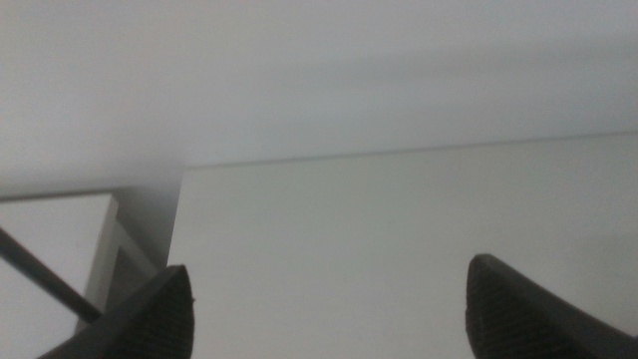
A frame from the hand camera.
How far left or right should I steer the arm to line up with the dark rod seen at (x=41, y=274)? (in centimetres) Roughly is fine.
left by 26 cm
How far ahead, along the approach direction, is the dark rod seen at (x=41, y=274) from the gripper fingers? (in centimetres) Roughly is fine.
26 cm
